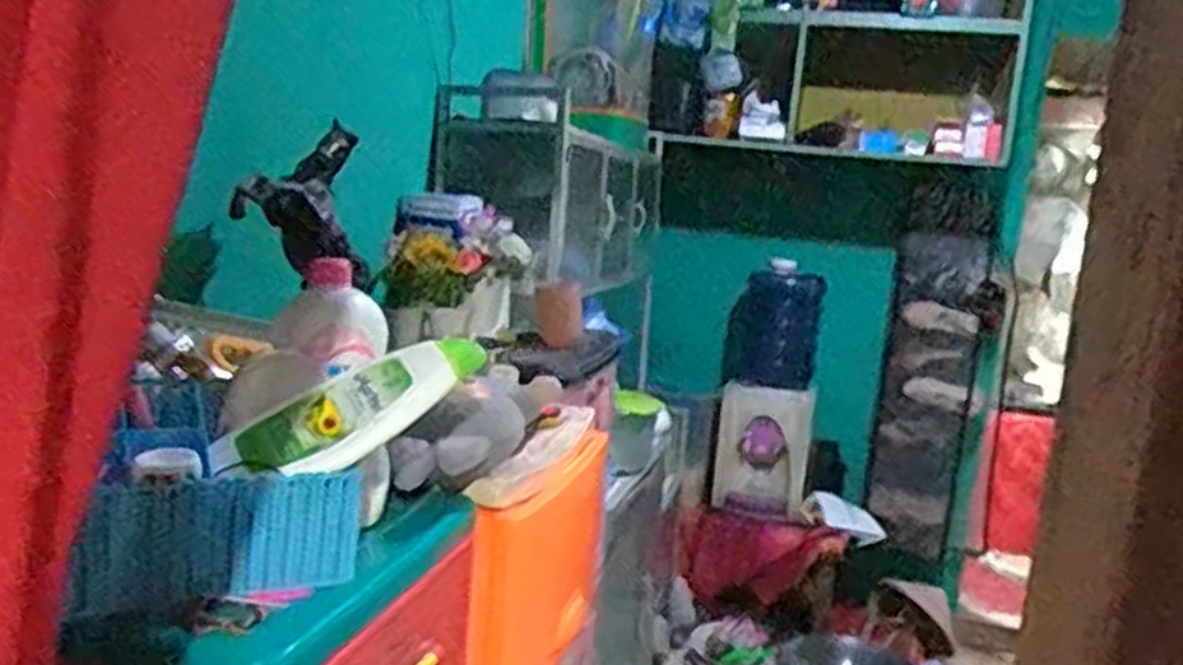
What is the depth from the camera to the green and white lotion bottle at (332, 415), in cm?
79.0
